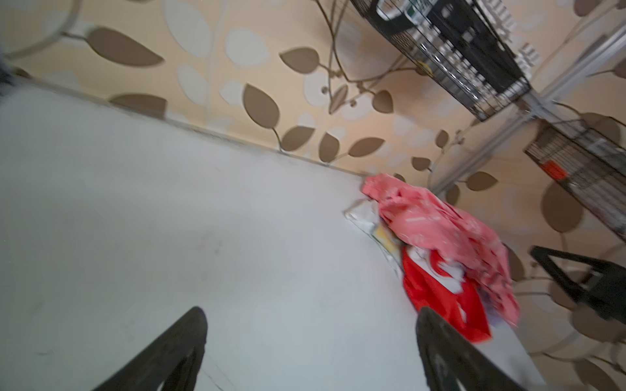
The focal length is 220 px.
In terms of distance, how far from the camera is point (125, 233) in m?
0.30

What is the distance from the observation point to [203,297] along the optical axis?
11.76 inches

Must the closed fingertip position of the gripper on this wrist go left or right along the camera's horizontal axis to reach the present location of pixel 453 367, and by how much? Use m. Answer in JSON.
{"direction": "right", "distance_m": 0.046}

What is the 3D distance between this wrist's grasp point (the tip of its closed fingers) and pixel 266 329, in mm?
262

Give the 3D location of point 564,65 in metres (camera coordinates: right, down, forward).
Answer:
(0.692, -0.331, 0.599)

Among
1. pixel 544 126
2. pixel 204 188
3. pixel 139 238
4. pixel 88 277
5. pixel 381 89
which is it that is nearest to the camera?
pixel 88 277

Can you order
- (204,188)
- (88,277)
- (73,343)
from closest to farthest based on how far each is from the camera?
(73,343) → (88,277) → (204,188)

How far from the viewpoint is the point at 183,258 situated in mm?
316

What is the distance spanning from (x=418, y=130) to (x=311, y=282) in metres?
0.54

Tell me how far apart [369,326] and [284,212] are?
256mm

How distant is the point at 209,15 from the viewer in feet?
1.24

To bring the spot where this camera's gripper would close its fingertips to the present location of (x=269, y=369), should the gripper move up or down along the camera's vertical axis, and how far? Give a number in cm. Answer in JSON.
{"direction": "down", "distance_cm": 16.3}

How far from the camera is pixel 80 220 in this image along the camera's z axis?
28.4 centimetres

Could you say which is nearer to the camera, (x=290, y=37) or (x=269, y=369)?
(x=269, y=369)

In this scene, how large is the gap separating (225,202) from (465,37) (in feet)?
1.54

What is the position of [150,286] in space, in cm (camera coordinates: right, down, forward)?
(-20.6, 10.9, 27.7)

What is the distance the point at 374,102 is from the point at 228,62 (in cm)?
35.6

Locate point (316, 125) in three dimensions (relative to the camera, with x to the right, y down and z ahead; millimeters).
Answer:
(11, -170, 575)

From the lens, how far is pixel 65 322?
0.23 meters

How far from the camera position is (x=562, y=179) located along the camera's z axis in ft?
1.82

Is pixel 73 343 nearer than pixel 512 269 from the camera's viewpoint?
Yes

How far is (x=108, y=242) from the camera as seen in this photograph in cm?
28.4

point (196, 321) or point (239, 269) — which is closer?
point (196, 321)

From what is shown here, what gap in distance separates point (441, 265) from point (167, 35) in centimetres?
70.4

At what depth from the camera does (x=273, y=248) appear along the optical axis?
1.303 feet

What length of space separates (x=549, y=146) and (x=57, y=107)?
109.2cm

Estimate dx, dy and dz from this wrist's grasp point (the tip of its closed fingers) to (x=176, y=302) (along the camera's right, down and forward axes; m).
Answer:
(-0.174, 0.078, 0.186)
